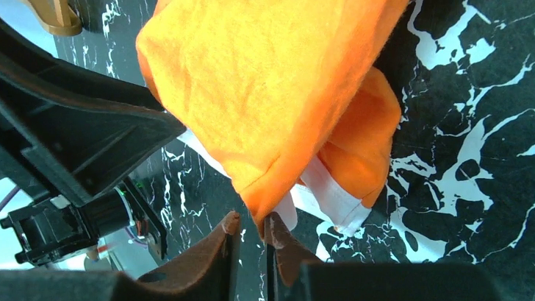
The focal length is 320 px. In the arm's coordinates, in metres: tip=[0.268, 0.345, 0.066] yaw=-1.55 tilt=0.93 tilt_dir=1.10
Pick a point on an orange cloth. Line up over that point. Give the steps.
Orange cloth: pixel (259, 73)
Where the gripper would land: (319, 184)
Gap right in the picture ≈ -0.003 m
Gap up in the picture ≈ 0.063 m
Picture right, in the arm's axes = (cos(yaw), sin(yaw)) = (cos(-1.55), sin(-1.55)) = (0.021, -1.000)
Picture up, in the arm's axes = (-sin(yaw), cos(yaw)) = (1.000, 0.021)
Move = gap right × picture right + gap up × picture up = -0.003 × (0.021, -1.000) + 0.063 × (1.000, 0.021) = (0.063, 0.004) m
Goal = tip + move = (0.268, 0.345) + (0.063, 0.004) = (0.331, 0.349) m
Length of the move = √(0.063² + 0.004²) = 0.063 m
Lined up before the move (within 0.02 m)? 0.063 ≥ 0.02, so no
